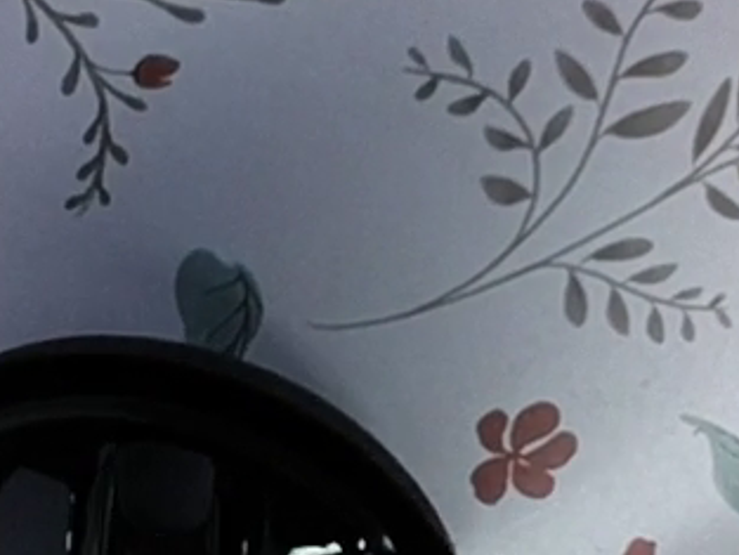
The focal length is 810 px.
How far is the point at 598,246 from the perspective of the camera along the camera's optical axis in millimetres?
113

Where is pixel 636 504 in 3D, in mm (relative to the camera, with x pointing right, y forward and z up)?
(42, 119, -36)

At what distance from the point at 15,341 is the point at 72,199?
23mm

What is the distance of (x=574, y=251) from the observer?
11.3cm

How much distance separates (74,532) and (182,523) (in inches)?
0.66

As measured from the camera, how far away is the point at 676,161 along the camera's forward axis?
0.111 meters

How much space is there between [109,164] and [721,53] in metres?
0.091

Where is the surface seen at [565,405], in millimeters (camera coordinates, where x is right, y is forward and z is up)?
(29, 116, -19)

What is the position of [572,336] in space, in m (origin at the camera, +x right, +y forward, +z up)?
(0.030, 0.115, -0.009)

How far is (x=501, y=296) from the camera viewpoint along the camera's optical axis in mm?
114

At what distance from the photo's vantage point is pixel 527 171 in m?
0.111

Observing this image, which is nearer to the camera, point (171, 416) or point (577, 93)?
point (171, 416)

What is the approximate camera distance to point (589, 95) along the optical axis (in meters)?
0.110

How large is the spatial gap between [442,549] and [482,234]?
4.4 cm

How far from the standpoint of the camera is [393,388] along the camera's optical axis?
0.378 feet

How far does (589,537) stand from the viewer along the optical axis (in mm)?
120

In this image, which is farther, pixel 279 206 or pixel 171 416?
pixel 279 206

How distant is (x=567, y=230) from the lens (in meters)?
0.112

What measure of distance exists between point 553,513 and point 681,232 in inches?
1.85

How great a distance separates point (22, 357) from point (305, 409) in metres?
0.034
